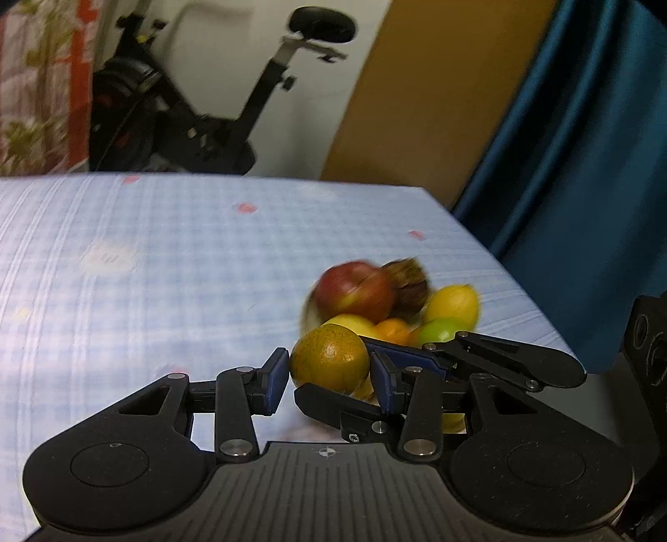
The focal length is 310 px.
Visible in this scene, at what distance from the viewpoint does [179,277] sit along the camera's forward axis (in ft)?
0.76

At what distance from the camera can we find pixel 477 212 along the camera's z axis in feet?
2.12

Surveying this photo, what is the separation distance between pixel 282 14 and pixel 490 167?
3.065ft

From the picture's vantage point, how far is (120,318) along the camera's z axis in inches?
7.27

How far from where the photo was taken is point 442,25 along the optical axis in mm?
412

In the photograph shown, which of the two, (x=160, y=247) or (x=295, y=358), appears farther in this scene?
(x=160, y=247)

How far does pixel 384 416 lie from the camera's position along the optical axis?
9.4 centimetres

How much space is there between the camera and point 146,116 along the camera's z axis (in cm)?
82.3

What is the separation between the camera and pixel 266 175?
1252 millimetres

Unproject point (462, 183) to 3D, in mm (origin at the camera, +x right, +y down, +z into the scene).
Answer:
(305, -212, 627)

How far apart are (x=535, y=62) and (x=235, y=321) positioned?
2.358ft

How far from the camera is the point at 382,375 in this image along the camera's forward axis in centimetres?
11.0

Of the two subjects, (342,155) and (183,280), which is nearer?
(183,280)

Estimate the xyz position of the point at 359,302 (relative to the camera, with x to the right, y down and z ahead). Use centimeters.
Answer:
(2.2, 1.7, 21.8)

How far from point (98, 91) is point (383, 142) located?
1.02m

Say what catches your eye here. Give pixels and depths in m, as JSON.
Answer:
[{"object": "brownish-orange orange", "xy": [329, 361], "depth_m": 0.125}, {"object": "checked tablecloth", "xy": [146, 267], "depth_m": 0.227}, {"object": "fruit bowl", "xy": [307, 311], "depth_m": 0.243}, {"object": "red apple", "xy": [354, 292], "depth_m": 0.219}, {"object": "exercise bike", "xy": [175, 113], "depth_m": 0.679}]

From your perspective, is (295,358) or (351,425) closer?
(351,425)

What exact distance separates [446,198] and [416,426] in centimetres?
67.6
